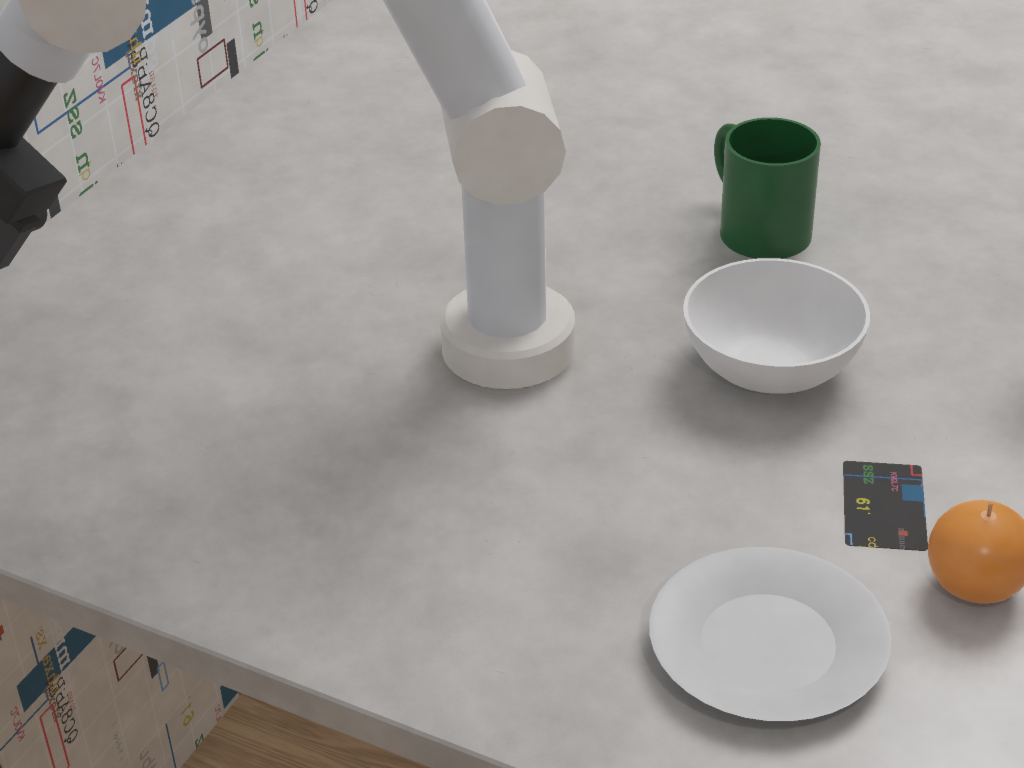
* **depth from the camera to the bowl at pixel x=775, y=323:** 4 ft
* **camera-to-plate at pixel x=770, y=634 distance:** 4 ft
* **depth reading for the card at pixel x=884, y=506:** 4 ft
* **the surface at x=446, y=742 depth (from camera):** 3 ft
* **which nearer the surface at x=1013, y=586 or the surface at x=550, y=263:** the surface at x=1013, y=586
